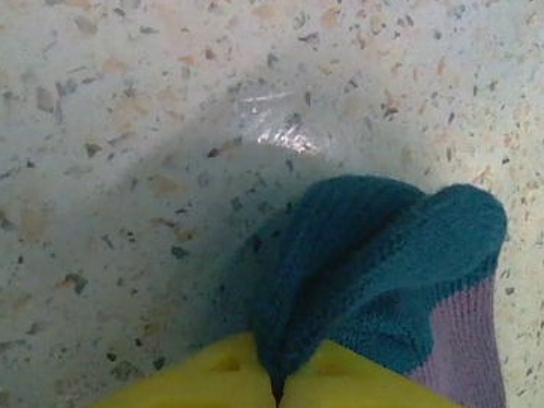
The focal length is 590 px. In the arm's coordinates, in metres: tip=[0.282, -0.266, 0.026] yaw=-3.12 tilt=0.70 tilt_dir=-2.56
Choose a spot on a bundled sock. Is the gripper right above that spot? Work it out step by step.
Bundled sock: at (384, 266)
Spot straight below the gripper: (229, 338)
Error right in the picture ~ 0.016 m
Error up in the picture ~ 0.017 m
Picture right, in the arm's axes = (cos(yaw), sin(yaw)) = (cos(-3.12), sin(-3.12)) = (-1.000, -0.022)
Picture up, in the arm's axes = (-sin(yaw), cos(yaw)) = (0.022, -1.000)
Move = error right * picture right + error up * picture up = 0.016 * (-1.000, -0.022) + 0.017 * (0.022, -1.000) = (-0.016, -0.017) m
Target = tip + move = (0.282, -0.266) + (-0.016, -0.017) = (0.266, -0.283) m
Length of the move = sqrt((-0.016)**2 + (-0.017)**2) = 0.023 m
Lined up (within 0.02 m)? 0.023 >= 0.02, so no
